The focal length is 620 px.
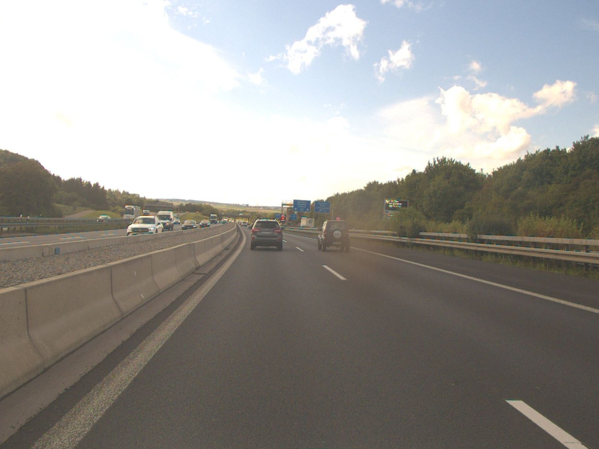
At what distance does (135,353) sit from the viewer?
7.23m

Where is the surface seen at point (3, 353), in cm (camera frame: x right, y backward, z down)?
(-273, -563, 113)

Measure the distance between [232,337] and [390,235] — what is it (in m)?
42.2

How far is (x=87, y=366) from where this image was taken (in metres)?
6.73

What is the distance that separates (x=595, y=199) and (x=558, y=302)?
190 feet

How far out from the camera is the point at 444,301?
12.4 m

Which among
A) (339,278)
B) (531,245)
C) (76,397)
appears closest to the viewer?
(76,397)

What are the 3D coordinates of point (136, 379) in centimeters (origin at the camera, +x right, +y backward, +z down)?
(-160, -600, 145)

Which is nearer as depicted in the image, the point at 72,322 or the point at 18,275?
the point at 72,322

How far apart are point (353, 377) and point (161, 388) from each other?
1.87m

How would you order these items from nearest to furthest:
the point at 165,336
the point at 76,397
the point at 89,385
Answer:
the point at 76,397 → the point at 89,385 → the point at 165,336

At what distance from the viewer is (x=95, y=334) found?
8.17 meters

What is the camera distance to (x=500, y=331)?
893cm

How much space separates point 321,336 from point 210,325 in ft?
5.75

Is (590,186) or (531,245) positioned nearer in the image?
(531,245)

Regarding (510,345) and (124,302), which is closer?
(510,345)

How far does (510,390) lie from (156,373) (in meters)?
3.49

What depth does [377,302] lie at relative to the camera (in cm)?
1230

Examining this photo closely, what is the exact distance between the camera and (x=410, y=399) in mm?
5540

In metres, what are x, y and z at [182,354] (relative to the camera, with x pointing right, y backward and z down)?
(-1.38, -7.23, 1.46)

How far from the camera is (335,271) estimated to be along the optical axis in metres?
20.0

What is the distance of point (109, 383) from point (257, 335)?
2831 millimetres

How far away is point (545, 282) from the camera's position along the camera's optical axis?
1675 centimetres
